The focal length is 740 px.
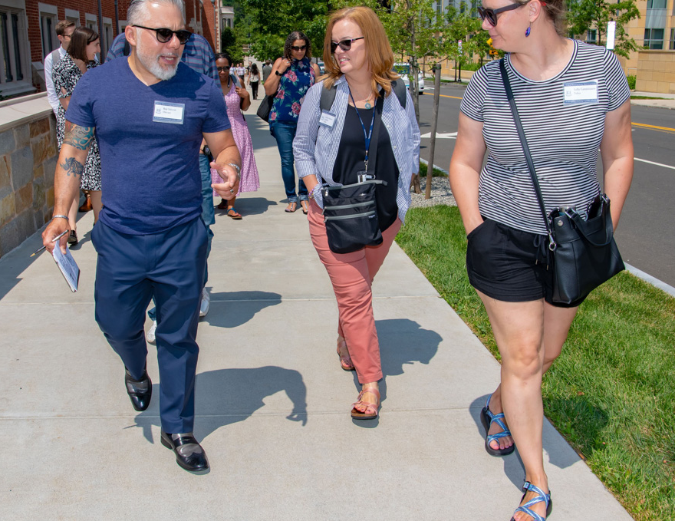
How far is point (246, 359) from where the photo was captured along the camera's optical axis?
176 inches

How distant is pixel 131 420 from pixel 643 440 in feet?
8.04

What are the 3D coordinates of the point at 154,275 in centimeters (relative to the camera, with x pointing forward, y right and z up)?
(317, -78, -6)

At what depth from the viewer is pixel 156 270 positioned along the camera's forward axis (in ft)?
10.4

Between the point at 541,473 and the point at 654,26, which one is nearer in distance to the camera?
the point at 541,473

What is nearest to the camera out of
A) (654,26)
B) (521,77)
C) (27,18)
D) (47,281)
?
(521,77)

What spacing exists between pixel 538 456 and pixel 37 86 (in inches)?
743

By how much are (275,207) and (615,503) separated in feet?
21.5

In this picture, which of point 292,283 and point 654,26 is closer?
point 292,283

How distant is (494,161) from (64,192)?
72.2 inches

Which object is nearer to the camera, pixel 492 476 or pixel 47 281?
pixel 492 476

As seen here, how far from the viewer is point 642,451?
3372mm

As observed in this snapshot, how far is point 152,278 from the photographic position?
318 centimetres

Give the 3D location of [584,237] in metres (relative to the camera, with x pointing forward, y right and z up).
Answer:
(2.74, 0.92, 0.09)

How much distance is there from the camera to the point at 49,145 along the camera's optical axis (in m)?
7.88

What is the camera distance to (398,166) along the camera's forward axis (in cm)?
381

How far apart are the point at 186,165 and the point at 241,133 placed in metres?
4.84

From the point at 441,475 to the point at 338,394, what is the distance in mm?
924

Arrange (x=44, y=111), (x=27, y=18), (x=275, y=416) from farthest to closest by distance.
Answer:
1. (x=27, y=18)
2. (x=44, y=111)
3. (x=275, y=416)

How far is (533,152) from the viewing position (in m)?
2.76

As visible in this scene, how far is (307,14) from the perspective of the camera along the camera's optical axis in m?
18.1

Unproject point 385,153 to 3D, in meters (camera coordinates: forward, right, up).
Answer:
(3.76, 0.24, 0.55)

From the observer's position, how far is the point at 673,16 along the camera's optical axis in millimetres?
43946
